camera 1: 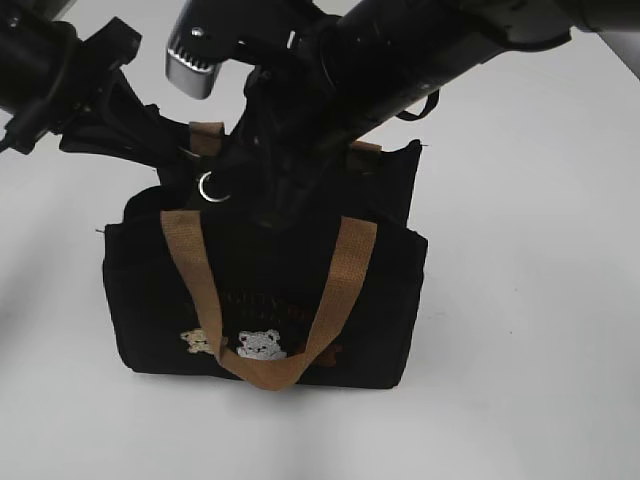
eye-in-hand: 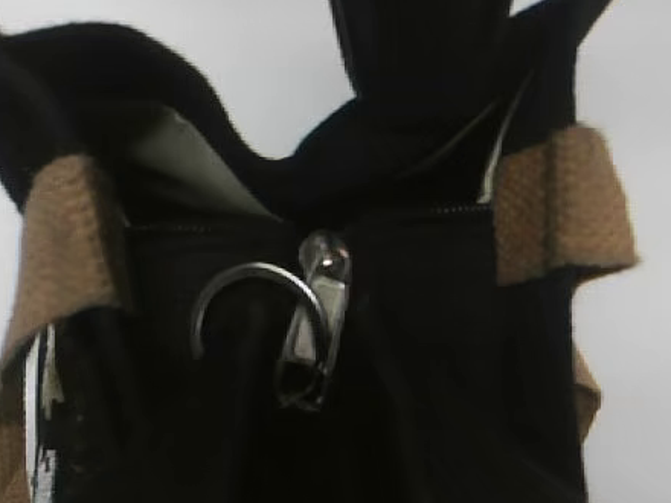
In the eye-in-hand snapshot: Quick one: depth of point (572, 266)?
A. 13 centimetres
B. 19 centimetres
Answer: A
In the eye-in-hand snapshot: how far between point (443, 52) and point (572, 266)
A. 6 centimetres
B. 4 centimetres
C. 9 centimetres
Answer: B
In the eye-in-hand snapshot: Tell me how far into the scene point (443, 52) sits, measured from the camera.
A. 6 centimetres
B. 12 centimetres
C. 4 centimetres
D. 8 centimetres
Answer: B
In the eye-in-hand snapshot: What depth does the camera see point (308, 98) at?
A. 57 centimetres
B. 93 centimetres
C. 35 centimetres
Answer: C
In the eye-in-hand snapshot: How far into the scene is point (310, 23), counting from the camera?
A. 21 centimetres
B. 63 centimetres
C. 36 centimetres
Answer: C
